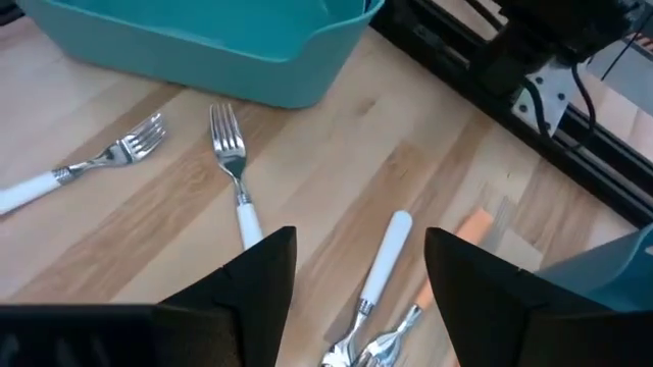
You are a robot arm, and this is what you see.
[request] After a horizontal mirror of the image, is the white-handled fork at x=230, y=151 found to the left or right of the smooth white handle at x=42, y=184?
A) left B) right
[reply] A
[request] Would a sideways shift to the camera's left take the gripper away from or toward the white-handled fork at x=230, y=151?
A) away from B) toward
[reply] B
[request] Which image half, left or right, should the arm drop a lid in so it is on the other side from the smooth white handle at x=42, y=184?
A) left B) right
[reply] B
